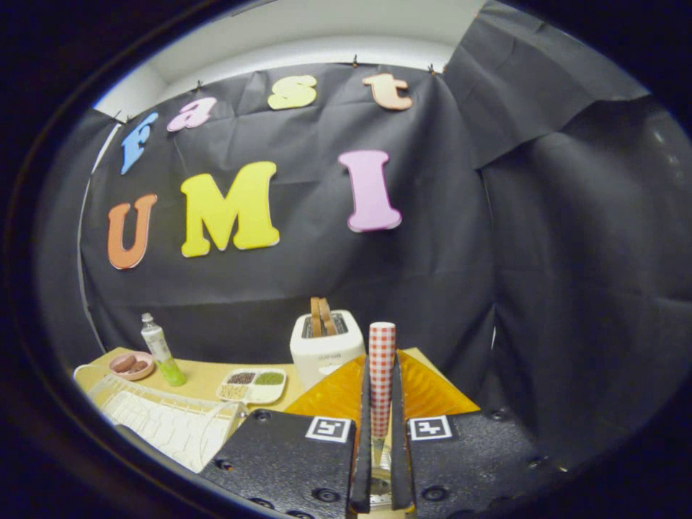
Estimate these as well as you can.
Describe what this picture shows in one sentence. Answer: A gripper holds an object with a red-and-white checked pattern in front of a table with a toaster, a bottle, a dish rack and food trays, with colourful letters on a black curtain behind.
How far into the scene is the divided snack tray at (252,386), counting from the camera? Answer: 412 millimeters
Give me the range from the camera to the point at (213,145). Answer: 640 millimeters
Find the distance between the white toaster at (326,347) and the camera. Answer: 313 millimeters
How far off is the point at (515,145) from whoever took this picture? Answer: 478 millimeters
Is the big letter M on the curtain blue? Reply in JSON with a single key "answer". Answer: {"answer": "no"}
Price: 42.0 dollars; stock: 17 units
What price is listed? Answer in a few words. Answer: 42.0 dollars
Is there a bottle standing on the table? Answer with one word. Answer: Yes
